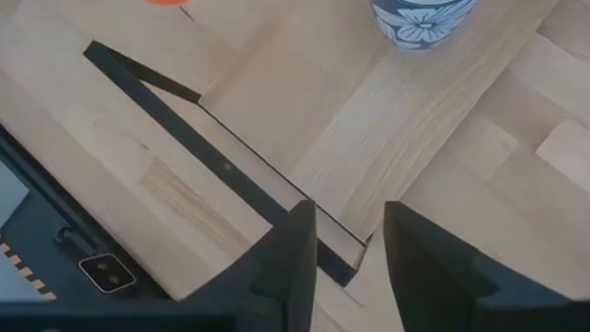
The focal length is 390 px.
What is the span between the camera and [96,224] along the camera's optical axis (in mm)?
448

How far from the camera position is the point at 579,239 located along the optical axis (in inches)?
12.85

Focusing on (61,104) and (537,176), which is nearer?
(537,176)

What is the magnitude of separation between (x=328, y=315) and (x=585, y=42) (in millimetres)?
352

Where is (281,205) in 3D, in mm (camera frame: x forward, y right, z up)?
(383, -13, -38)

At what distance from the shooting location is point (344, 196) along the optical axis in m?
0.332

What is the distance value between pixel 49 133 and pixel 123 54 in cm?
12.9

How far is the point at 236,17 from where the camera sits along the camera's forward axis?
41.4cm

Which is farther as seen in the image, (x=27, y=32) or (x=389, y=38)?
(x=27, y=32)

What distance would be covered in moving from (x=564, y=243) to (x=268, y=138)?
281 mm

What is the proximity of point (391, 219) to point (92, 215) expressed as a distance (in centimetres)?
43.5

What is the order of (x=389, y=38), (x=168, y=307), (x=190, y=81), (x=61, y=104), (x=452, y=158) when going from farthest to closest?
(x=61, y=104) > (x=190, y=81) > (x=452, y=158) > (x=389, y=38) > (x=168, y=307)

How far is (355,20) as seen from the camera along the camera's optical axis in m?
0.341

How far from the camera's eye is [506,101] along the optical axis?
13.68 inches

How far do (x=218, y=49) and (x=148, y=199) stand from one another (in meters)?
0.178

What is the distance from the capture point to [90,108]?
1.485 ft

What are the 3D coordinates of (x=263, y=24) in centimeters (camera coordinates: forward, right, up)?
(36.1, -2.9, 13.3)

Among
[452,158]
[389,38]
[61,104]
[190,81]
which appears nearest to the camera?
[389,38]

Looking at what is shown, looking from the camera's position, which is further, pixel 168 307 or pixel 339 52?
pixel 339 52

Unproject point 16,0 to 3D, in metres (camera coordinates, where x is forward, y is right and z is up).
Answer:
(0.485, -0.340, 0.202)

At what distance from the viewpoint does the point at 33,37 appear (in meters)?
0.476

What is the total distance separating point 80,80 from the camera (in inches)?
18.01

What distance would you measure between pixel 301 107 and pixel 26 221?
35.3 cm
